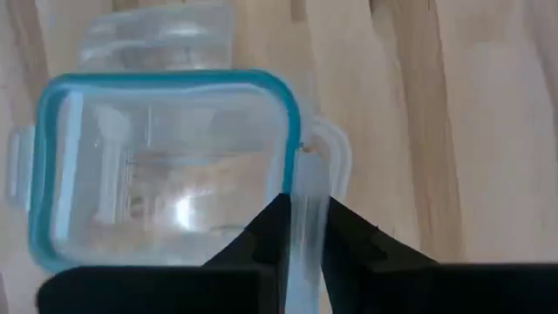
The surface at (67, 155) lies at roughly 21.5 centimeters from the camera.
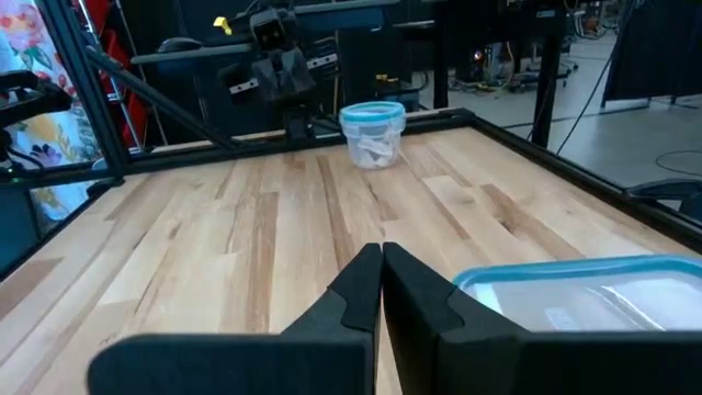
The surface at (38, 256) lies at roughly 45.0 centimeters from the camera.
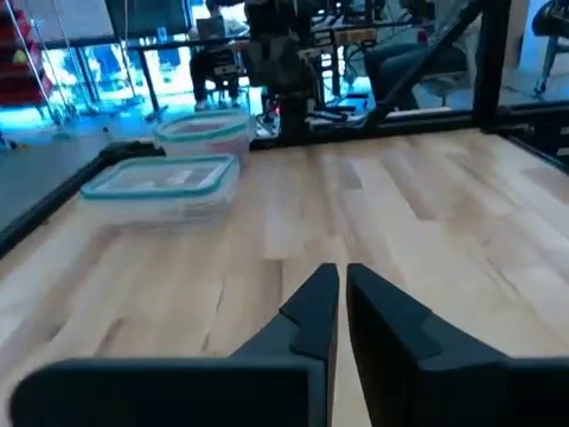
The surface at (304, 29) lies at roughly 54.8 centimeters from the camera.
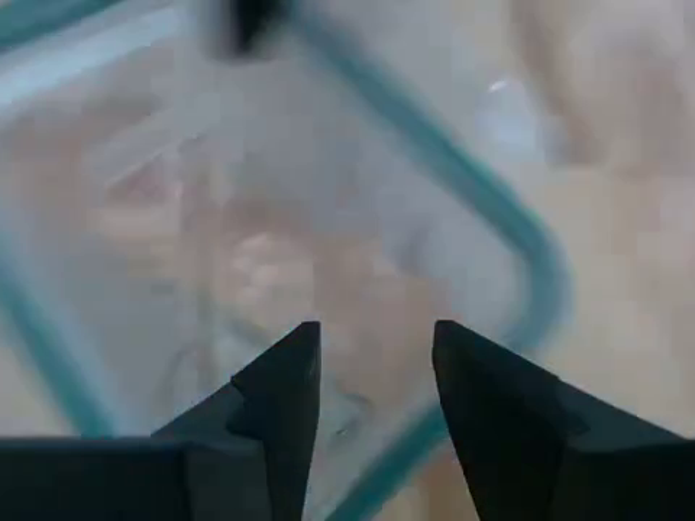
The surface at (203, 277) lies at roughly 17.9 centimeters from the camera.
